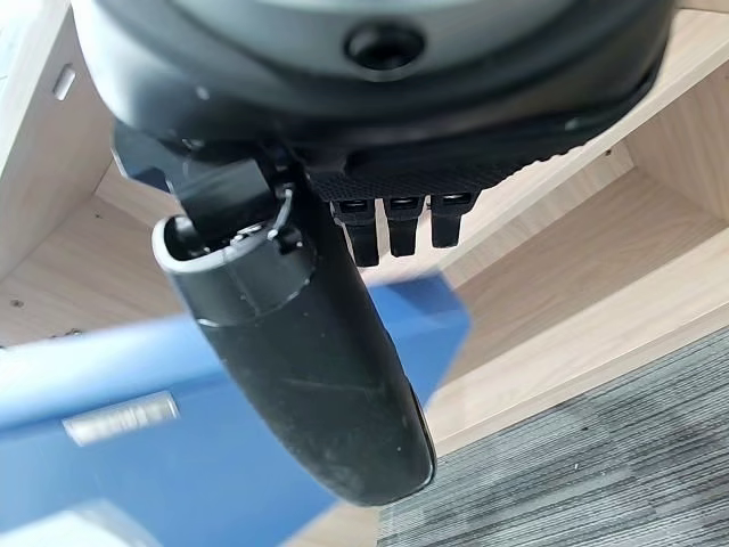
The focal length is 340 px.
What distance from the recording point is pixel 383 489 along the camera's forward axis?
0.293 feet

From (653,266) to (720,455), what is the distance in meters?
0.245

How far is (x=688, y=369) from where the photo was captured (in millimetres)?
491

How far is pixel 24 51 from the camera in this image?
0.229 metres

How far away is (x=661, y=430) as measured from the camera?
1.559ft

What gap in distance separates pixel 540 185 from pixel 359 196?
0.841 feet

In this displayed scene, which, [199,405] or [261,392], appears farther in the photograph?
[199,405]

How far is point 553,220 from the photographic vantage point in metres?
0.570

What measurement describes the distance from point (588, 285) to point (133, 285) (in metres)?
0.701

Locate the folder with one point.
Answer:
(138,388)

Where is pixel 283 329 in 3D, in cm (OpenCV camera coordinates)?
(-1.4, 0.8, 6.2)

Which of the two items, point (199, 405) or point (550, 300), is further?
point (550, 300)

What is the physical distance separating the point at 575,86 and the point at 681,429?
61.0cm

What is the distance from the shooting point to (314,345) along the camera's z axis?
6.4 cm

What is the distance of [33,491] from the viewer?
16.8 cm

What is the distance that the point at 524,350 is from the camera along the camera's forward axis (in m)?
0.503

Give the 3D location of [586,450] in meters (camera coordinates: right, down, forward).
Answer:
(0.345, 0.257, 0.533)
